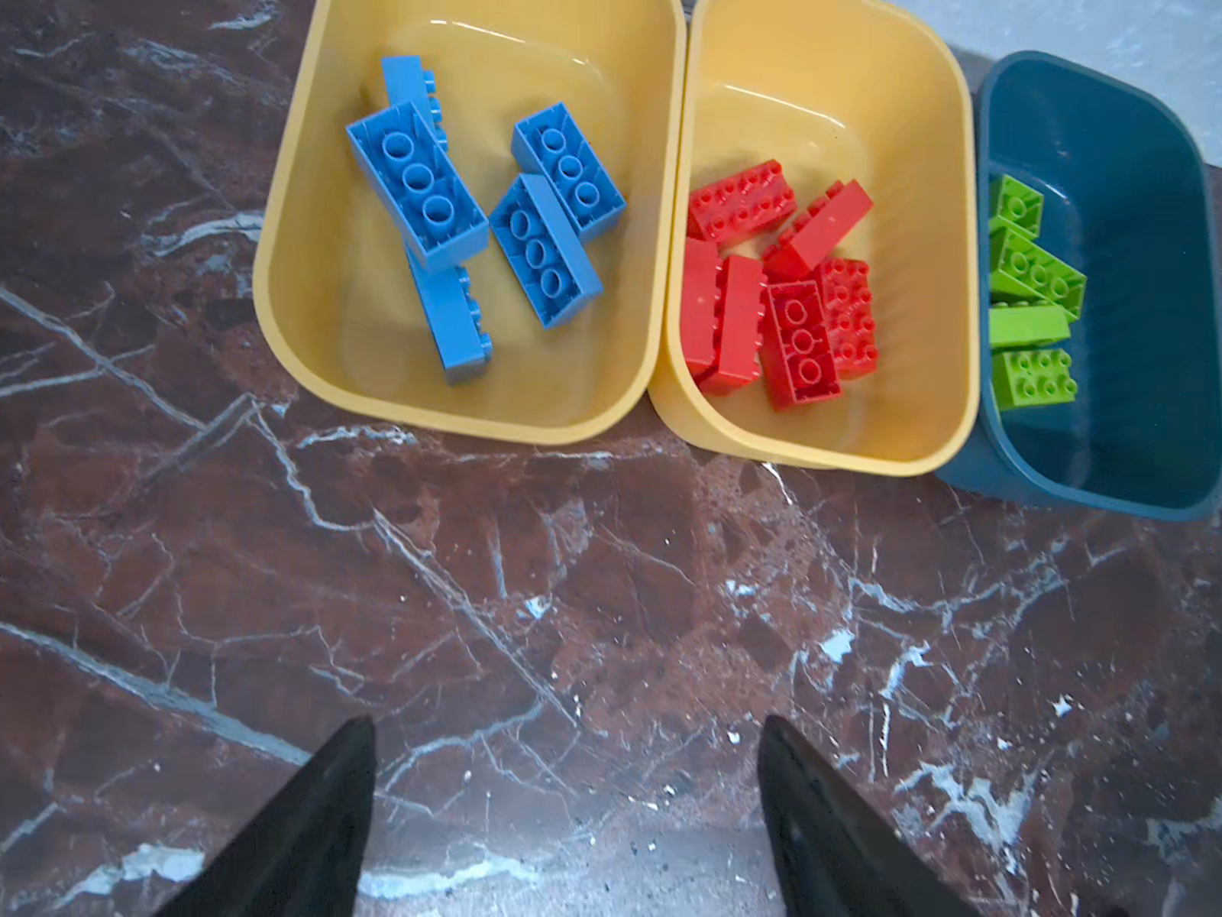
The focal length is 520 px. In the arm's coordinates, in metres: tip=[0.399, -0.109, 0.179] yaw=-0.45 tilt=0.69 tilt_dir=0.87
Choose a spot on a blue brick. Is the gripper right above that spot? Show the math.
Blue brick: at (418, 183)
Spot straight below the gripper: (493, 639)
Offset right in the image ~ -0.040 m
Offset up in the image ~ 0.189 m
Image right, in the arm's axes = (cos(yaw), sin(yaw)) = (cos(-0.45), sin(-0.45)) = (0.900, -0.435)
Image up, in the arm's axes = (-sin(yaw), cos(yaw)) = (0.435, 0.900)
Move = offset right * image right + offset up * image up = -0.040 * (0.900, -0.435) + 0.189 * (0.435, 0.900) = (0.046, 0.188) m
Target = tip + move = (0.399, -0.109) + (0.046, 0.188) = (0.445, 0.079) m
Length of the move = sqrt(0.046**2 + 0.188**2) = 0.194 m
Lined up (within 0.02 m)? 0.194 >= 0.02, so no
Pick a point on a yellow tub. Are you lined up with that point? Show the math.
Yellow tub: at (596, 55)
Spot straight below the gripper: (493, 639)
Offset right in the image ~ 0.052 m
Offset up in the image ~ 0.305 m
Image right, in the arm's axes = (cos(yaw), sin(yaw)) = (cos(-0.45), sin(-0.45)) = (0.900, -0.435)
Image up, in the arm's axes = (-sin(yaw), cos(yaw)) = (0.435, 0.900)
Move = offset right * image right + offset up * image up = 0.052 * (0.900, -0.435) + 0.305 * (0.435, 0.900) = (0.179, 0.252) m
Target = tip + move = (0.399, -0.109) + (0.179, 0.252) = (0.578, 0.143) m
Length of the move = sqrt(0.179**2 + 0.252**2) = 0.309 m
Lined up (within 0.02 m)? 0.309 >= 0.02, so no
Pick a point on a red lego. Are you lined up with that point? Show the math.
Red lego: at (748, 202)
Spot straight below the gripper: (493, 639)
Offset right in the image ~ 0.141 m
Offset up in the image ~ 0.223 m
Image right, in the arm's axes = (cos(yaw), sin(yaw)) = (cos(-0.45), sin(-0.45)) = (0.900, -0.435)
Image up, in the arm's axes = (-sin(yaw), cos(yaw)) = (0.435, 0.900)
Move = offset right * image right + offset up * image up = 0.141 * (0.900, -0.435) + 0.223 * (0.435, 0.900) = (0.224, 0.139) m
Target = tip + move = (0.399, -0.109) + (0.224, 0.139) = (0.623, 0.030) m
Length of the move = sqrt(0.224**2 + 0.139**2) = 0.264 m
Lined up (within 0.02 m)? 0.264 >= 0.02, so no
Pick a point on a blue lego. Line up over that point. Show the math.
Blue lego: at (560, 281)
Spot straight below the gripper: (493, 639)
Offset right in the image ~ 0.029 m
Offset up in the image ~ 0.164 m
Image right, in the arm's axes = (cos(yaw), sin(yaw)) = (cos(-0.45), sin(-0.45)) = (0.900, -0.435)
Image up, in the arm's axes = (-sin(yaw), cos(yaw)) = (0.435, 0.900)
Move = offset right * image right + offset up * image up = 0.029 * (0.900, -0.435) + 0.164 * (0.435, 0.900) = (0.097, 0.135) m
Target = tip + move = (0.399, -0.109) + (0.097, 0.135) = (0.496, 0.026) m
Length of the move = sqrt(0.097**2 + 0.135**2) = 0.166 m
Lined up to begin with (within 0.02 m)? 0.166 >= 0.02, so no
